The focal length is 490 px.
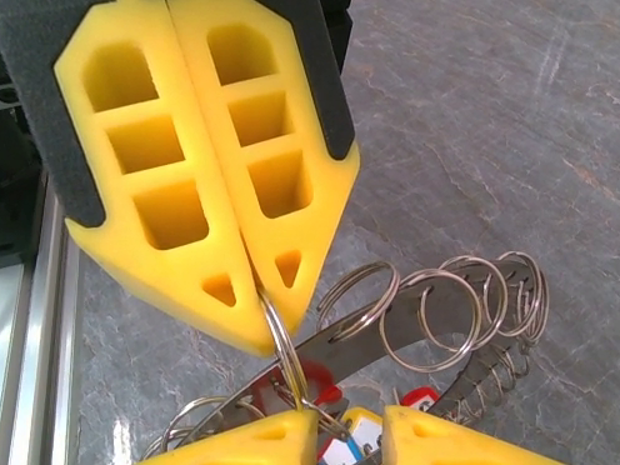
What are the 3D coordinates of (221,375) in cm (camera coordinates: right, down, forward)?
(-5.2, 8.5, 29.2)

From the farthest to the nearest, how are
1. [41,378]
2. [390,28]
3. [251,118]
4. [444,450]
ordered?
[390,28], [41,378], [251,118], [444,450]

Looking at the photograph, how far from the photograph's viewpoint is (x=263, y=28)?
8.9cm

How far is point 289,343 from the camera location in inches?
3.45

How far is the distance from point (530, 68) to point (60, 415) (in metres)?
0.509

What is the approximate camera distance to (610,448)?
0.805 feet

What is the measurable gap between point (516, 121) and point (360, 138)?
0.146m

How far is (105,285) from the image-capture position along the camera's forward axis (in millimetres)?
343

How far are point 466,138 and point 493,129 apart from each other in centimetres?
2.9

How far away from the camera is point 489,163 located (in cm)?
40.1

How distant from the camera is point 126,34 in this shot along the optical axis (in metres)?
0.084

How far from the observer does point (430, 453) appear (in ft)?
0.228

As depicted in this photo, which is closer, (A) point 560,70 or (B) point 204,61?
(B) point 204,61

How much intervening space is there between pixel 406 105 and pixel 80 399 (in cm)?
35.8

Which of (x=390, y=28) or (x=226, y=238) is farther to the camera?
(x=390, y=28)

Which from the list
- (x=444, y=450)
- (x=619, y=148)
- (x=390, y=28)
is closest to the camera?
(x=444, y=450)

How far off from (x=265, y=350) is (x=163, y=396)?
0.737ft

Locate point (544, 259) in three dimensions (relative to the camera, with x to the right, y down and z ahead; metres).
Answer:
(0.165, 0.019, 0.331)

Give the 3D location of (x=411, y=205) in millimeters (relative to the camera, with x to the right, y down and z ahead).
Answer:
(79, -21, 375)

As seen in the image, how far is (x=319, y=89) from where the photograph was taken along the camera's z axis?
91mm

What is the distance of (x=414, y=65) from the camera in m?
0.509

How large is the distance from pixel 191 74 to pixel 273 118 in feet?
0.053

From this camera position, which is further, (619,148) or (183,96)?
(619,148)
